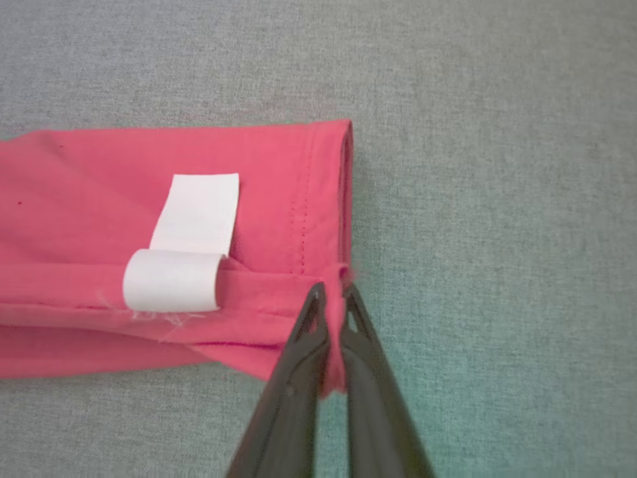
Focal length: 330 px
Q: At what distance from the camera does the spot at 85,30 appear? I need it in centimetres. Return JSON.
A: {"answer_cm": 18.7}
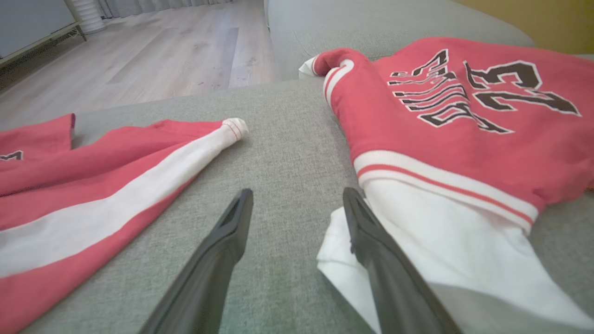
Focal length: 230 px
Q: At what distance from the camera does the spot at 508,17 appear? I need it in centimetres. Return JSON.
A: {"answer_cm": 56.3}
